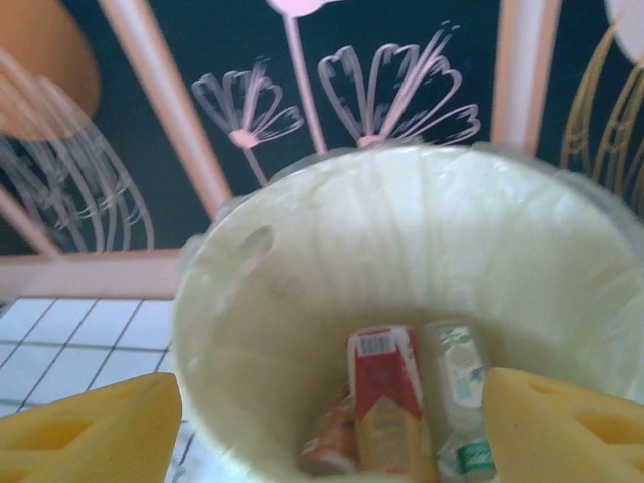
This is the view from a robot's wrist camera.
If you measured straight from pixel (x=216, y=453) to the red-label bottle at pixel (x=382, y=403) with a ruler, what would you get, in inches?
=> 6.6 inches.
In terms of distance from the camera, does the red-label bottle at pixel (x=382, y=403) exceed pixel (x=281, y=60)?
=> No.
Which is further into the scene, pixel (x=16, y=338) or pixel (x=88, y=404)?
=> Pixel (x=16, y=338).
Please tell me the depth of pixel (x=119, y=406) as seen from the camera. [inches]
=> 2.9 inches.
